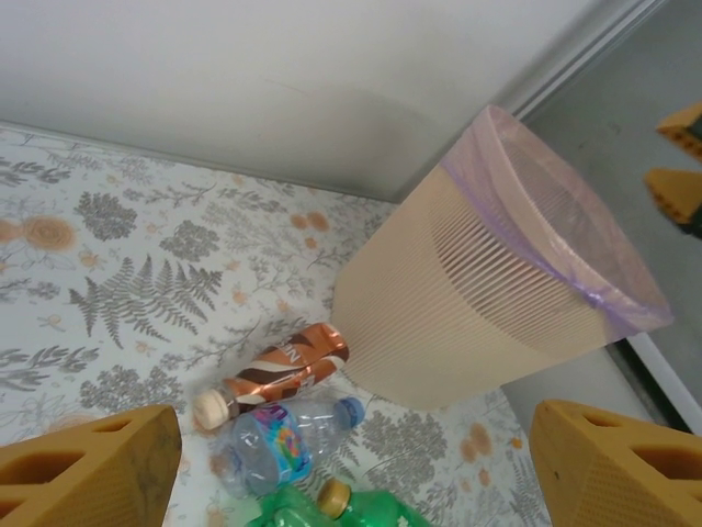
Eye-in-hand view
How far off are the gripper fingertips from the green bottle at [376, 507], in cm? 35 cm
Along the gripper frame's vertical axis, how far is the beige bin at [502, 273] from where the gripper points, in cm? down 10 cm
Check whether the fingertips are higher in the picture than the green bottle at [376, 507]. yes
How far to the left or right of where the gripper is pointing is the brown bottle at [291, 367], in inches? left 2 in
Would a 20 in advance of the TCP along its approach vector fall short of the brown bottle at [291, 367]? no
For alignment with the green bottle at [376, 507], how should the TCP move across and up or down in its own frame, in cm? right 2 cm, down 30 cm
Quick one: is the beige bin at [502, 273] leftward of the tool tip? no
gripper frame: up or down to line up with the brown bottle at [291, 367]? down
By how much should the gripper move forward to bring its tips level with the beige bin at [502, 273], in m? 0.26 m
